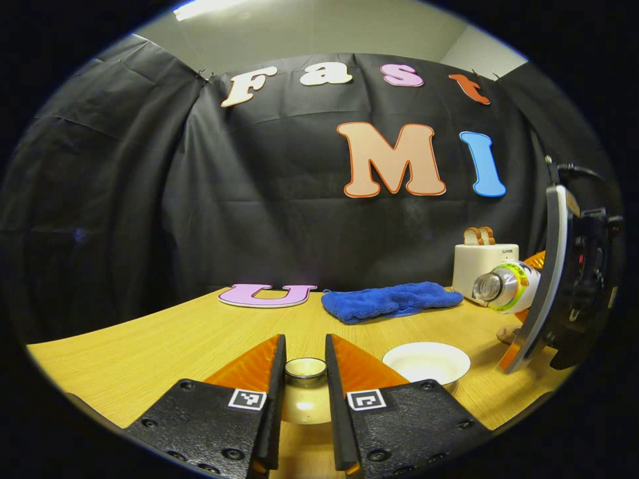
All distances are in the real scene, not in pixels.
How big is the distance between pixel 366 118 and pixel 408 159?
0.764 feet

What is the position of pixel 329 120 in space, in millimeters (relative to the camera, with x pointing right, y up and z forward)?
(44, 488, 662)

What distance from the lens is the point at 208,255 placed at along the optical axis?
67.4 cm

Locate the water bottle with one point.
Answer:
(506, 287)

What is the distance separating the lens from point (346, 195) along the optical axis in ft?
2.157

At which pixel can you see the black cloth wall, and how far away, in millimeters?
(148,200), 546 millimeters

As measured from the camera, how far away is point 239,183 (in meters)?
0.689

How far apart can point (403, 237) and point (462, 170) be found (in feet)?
1.190

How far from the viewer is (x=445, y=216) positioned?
1.992 feet

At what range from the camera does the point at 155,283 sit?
22.37 inches

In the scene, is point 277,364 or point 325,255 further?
point 325,255

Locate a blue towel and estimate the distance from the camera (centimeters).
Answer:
(391, 301), 42.0 centimeters

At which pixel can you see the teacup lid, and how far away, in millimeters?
(305,368), 109 millimeters

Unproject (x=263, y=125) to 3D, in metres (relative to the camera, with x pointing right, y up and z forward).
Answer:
(-0.205, 0.500, 0.691)

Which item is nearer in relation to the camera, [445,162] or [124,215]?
[124,215]

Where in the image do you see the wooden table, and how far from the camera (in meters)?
(161, 346), 0.208 meters

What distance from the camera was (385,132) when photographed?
2.093 feet

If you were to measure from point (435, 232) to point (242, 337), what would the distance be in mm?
629

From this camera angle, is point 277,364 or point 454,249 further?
point 454,249

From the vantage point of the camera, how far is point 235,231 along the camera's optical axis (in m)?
0.692

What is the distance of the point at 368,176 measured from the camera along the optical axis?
0.643 m

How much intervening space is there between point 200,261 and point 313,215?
1.434ft

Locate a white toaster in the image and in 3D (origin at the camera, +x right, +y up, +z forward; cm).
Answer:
(484,266), at (37.2, -6.6, 37.2)
